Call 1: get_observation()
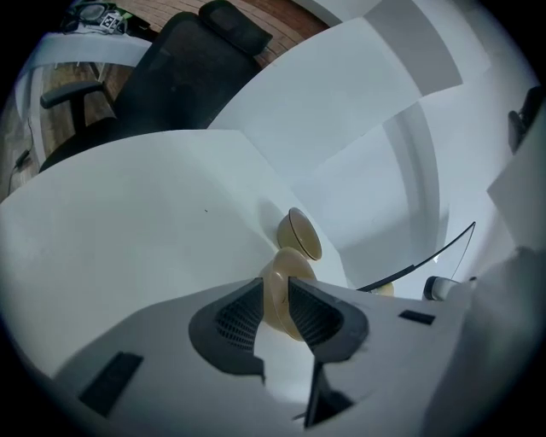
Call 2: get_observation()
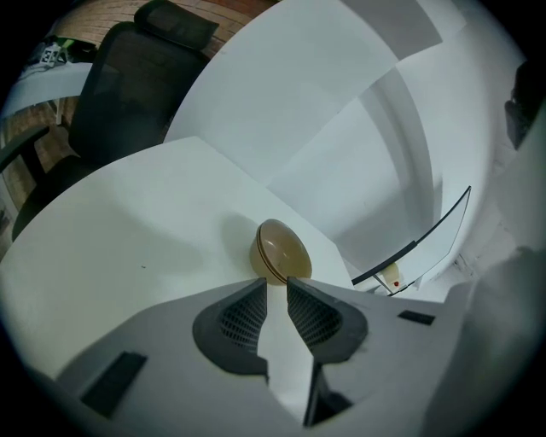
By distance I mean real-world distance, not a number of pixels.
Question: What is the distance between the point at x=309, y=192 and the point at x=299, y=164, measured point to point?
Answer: approx. 16.4 cm

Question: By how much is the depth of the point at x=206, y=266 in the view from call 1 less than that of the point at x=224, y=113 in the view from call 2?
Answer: 18.9 cm

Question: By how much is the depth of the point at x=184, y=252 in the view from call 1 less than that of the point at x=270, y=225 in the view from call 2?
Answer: 11.4 cm

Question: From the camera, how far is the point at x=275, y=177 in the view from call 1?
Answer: approx. 43.8 cm

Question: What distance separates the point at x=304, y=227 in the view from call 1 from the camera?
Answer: approx. 29.8 cm

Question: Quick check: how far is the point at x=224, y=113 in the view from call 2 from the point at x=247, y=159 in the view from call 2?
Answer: approx. 15.7 cm

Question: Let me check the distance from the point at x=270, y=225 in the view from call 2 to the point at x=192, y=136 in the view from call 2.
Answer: approx. 39.3 cm

